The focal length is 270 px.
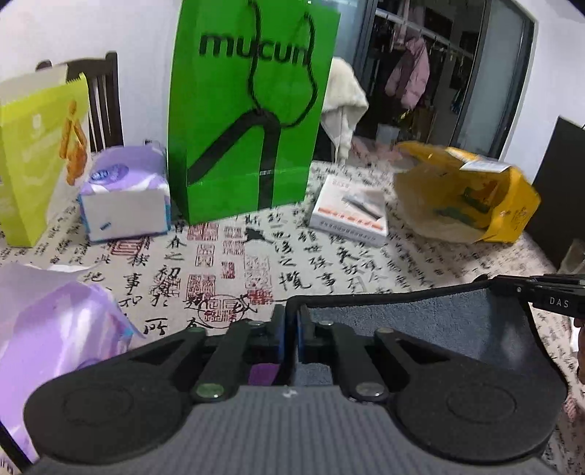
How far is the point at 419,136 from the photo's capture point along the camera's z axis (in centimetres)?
336.5

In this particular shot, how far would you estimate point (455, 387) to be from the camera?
51 mm

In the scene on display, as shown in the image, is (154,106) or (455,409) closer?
(455,409)

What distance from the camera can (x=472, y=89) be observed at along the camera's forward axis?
165.7 cm

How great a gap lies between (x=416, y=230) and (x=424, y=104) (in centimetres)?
376.7

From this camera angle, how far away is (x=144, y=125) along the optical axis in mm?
1104

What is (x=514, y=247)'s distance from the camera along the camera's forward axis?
0.416m

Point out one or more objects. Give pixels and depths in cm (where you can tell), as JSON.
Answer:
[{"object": "green paper bag", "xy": [248, 109], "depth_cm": 26.5}, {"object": "towel", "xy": [420, 325], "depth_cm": 22.6}, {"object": "yellow-green bag", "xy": [37, 156]}, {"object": "white box", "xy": [350, 212], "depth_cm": 34.3}, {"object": "tissue pack", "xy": [124, 197], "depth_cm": 23.4}]

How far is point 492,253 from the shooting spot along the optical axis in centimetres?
37.7

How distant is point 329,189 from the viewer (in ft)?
1.273

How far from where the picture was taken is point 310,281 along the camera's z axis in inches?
10.41

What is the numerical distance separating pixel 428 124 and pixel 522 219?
3602mm

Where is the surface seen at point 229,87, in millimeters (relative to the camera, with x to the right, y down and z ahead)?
(-62, -156, 238)

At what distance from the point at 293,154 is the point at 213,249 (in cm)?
15.7

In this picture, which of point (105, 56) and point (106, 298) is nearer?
point (106, 298)

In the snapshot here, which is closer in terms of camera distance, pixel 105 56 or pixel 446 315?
pixel 446 315

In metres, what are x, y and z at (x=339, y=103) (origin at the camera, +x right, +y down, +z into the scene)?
(0.218, -0.631, 1.105)

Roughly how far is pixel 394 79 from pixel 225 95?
2.945 m
